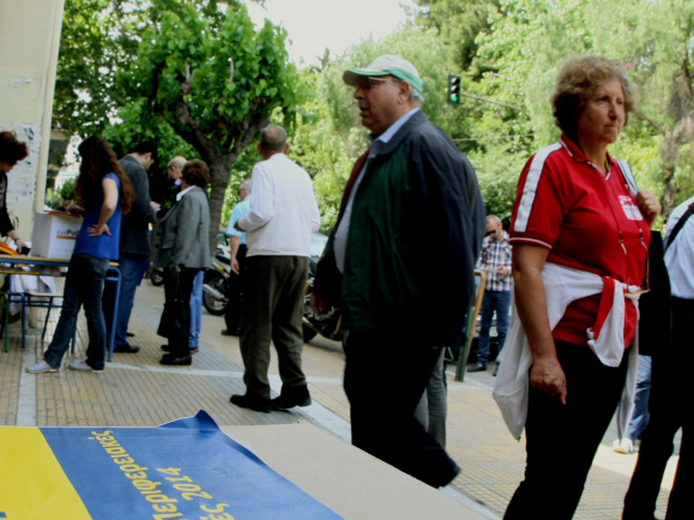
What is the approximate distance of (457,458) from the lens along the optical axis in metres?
5.60

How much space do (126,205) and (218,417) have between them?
2.25 m

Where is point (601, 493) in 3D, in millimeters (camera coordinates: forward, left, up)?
(5173, -1473, -1366)

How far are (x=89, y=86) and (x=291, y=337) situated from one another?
2258 centimetres

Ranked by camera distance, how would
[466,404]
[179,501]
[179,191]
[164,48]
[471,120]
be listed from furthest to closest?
1. [471,120]
2. [164,48]
3. [179,191]
4. [466,404]
5. [179,501]

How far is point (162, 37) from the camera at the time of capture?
18.1 meters

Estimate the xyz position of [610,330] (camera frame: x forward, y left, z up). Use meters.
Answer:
(2.71, -0.79, -0.22)

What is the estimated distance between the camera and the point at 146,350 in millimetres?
8470

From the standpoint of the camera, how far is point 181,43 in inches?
705

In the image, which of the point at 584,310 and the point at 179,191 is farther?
the point at 179,191

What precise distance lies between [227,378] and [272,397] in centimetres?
83

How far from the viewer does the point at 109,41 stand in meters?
28.2

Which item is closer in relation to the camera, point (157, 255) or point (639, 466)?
point (639, 466)

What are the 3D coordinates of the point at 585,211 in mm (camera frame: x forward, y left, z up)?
(2782, -731, 147)

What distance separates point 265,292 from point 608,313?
12.5 feet

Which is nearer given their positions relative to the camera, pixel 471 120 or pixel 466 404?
pixel 466 404

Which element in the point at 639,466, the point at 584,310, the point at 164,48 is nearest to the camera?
the point at 584,310

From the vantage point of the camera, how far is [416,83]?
3606 mm

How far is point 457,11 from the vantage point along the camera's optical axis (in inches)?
1994

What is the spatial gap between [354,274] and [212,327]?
8.72 metres

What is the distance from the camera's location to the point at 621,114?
2932 millimetres

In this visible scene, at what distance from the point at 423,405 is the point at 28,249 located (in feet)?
16.7

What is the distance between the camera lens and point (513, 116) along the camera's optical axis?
131 feet
